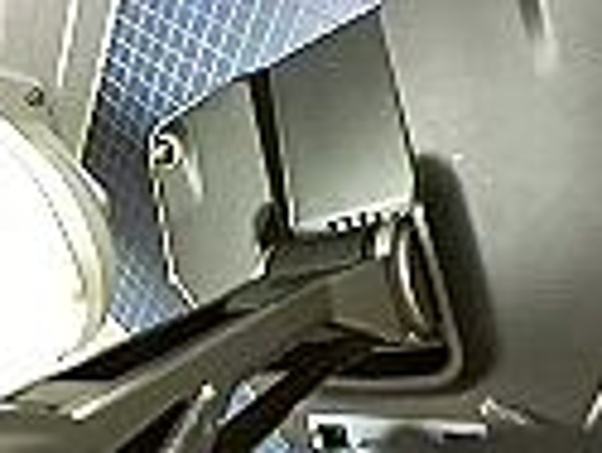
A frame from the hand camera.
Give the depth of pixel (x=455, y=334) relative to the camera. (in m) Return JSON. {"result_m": 0.427}
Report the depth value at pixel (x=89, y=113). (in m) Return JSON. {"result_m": 1.206}
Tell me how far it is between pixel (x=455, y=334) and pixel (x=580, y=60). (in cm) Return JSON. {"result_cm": 26.6}
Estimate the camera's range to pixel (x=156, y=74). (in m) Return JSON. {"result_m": 1.040}
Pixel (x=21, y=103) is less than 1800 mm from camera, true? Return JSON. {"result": true}
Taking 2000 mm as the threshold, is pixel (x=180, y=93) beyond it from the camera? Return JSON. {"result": false}
